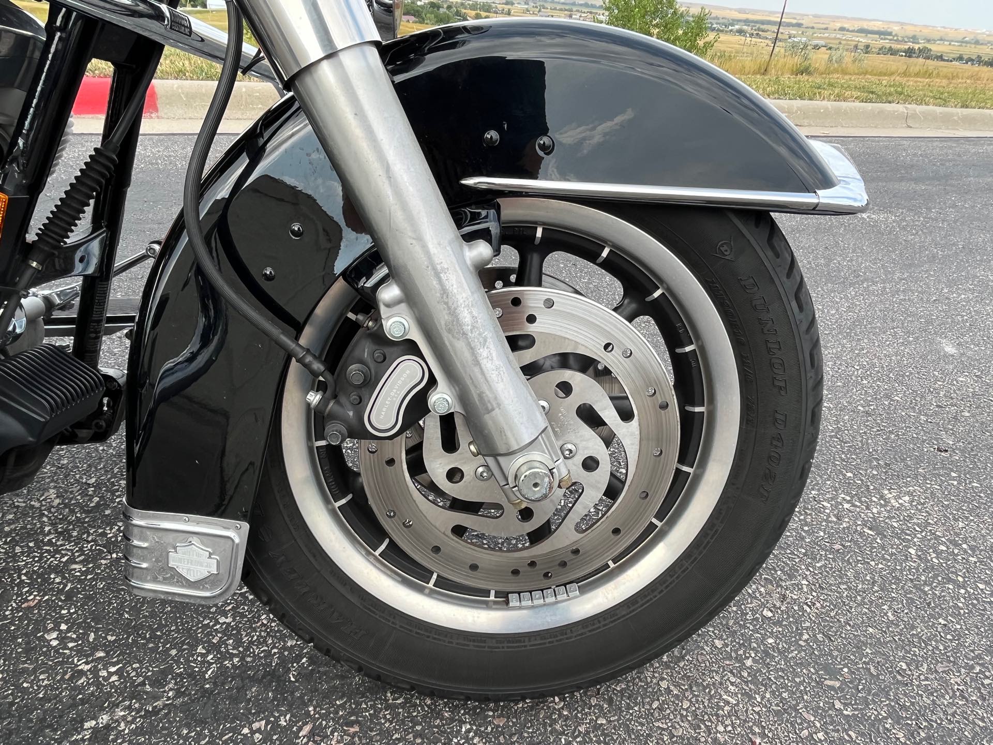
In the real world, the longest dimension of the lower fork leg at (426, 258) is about 39 centimeters.
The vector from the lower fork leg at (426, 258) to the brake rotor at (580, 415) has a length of 32 centimeters.
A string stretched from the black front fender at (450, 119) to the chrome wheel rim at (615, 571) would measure 48 centimeters.
